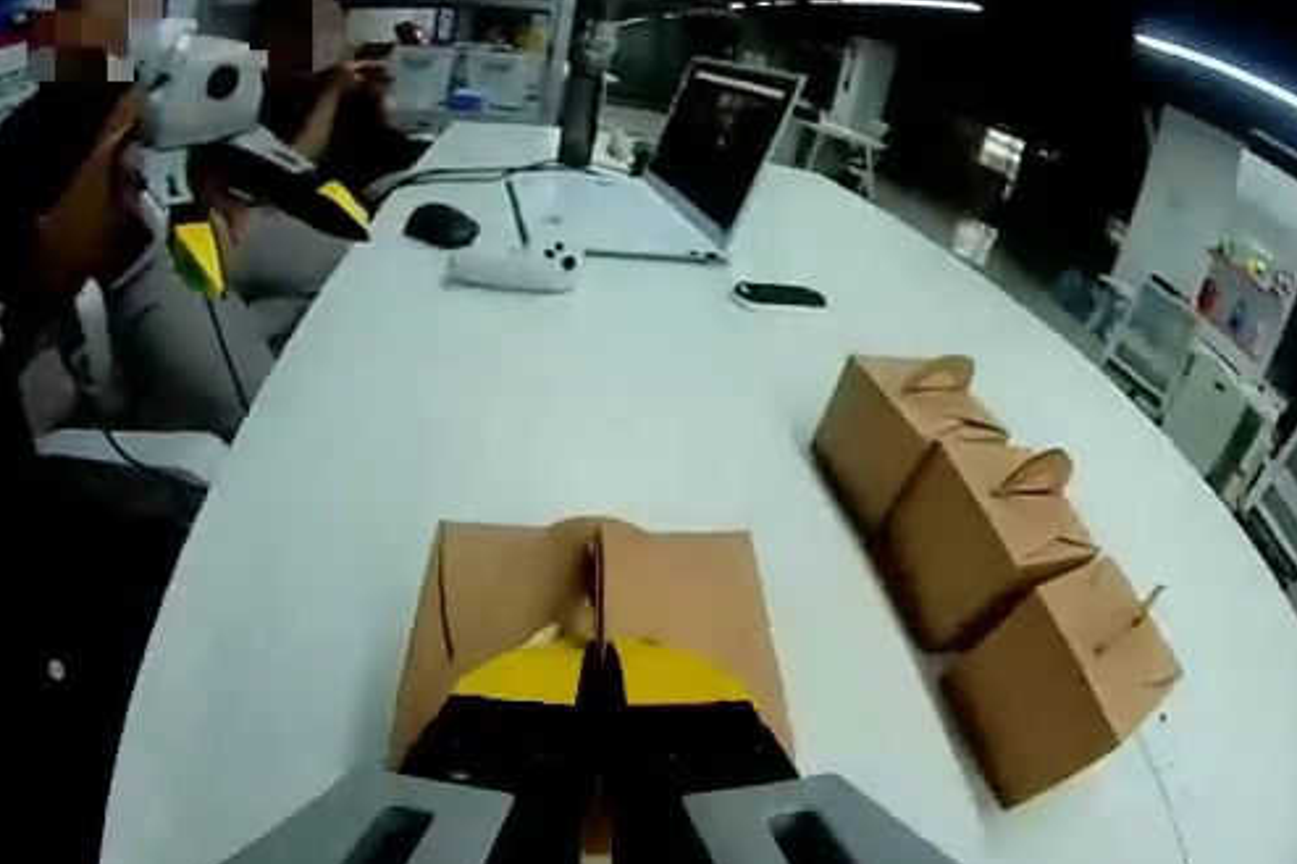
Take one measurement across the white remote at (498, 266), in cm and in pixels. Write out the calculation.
True size: about 12.6 cm
Edge pixels: (450, 266), (578, 266)
Apparent size = 578 - 450 = 128 px
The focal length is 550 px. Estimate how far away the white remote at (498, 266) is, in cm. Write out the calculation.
Distance = focal length * true size / apparent size = 550 * 12.6 / 128 = 54.1 cm
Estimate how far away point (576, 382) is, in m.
0.420
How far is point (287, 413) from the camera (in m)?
0.336
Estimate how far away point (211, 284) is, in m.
0.221
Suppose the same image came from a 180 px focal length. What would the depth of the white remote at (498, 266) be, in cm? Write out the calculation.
Distance = focal length * true size / apparent size = 180 * 12.6 / 128 = 17.7 cm
